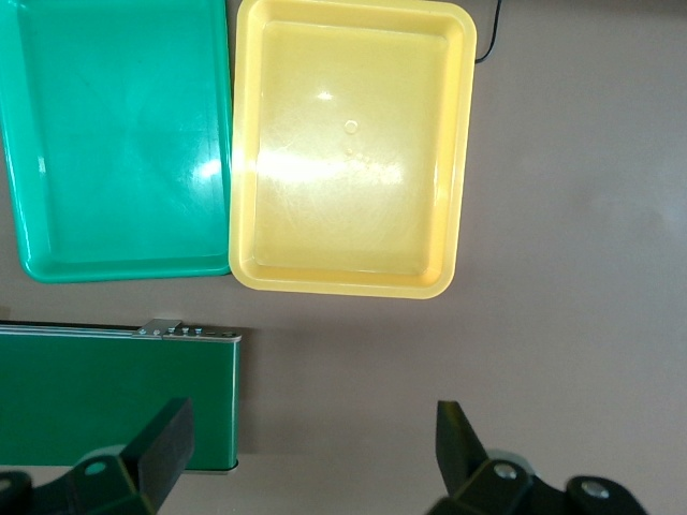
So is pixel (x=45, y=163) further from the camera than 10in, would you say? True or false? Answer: True.
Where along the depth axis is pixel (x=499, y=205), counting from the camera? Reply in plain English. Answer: About 20.2in.
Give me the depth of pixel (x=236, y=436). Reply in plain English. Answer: Estimated at 18.7in.
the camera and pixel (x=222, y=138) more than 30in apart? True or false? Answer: False.
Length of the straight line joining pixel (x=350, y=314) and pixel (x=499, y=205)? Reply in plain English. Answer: approx 9.1in
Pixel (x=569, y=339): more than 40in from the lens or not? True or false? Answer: False.
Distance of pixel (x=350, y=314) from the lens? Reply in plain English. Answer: It's 20.6in away.
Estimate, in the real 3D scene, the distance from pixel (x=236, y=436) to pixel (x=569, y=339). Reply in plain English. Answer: It's about 17.1in.
